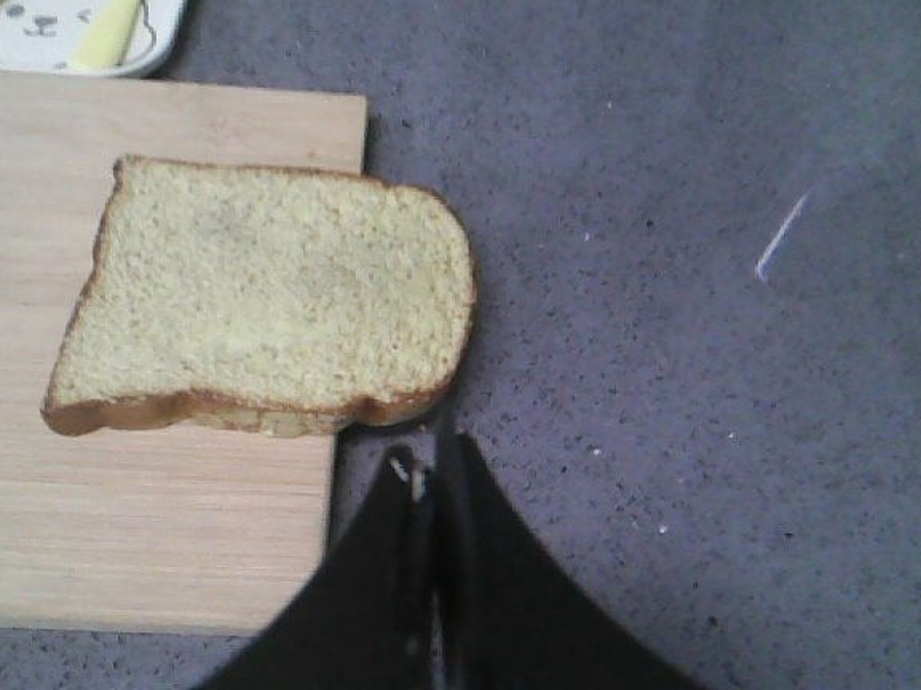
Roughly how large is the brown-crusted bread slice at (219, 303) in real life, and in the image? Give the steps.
Actual span ≈ 14.0 cm
Edges: (80, 293), (470, 321)
Span in the image = √((470 - 80)² + (321 - 293)²) = 391 px
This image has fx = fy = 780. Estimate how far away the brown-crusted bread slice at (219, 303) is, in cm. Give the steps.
Depth = focal length · actual span / span in the image = 780 · 14.0 / 391 = 27.9 cm
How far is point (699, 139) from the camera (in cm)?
39.6
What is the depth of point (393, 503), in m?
0.093
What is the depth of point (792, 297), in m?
0.342
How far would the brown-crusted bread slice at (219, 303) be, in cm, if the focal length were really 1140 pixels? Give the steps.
Depth = focal length · actual span / span in the image = 1140 · 14.0 / 391 = 40.8 cm
